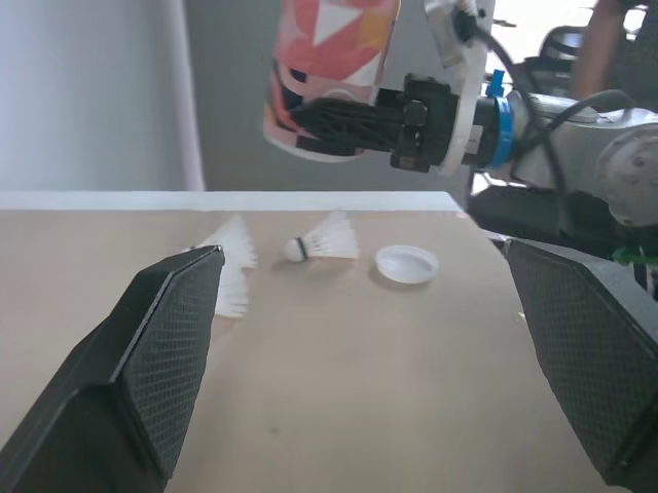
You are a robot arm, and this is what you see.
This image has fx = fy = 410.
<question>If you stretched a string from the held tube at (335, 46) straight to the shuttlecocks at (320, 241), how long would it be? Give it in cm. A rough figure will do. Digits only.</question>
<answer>22</answer>
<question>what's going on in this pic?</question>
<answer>A wrist camera looks over a tan tabletop with white shuttlecocks and a round white lid on it, while another robot arm holds up a red and pink patterned cylinder.</answer>
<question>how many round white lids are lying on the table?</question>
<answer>One</answer>
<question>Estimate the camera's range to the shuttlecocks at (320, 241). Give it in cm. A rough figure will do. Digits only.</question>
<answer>44</answer>
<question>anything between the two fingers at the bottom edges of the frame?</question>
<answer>No, they're open and empty</answer>
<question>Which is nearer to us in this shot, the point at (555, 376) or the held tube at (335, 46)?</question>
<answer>point at (555, 376)</answer>
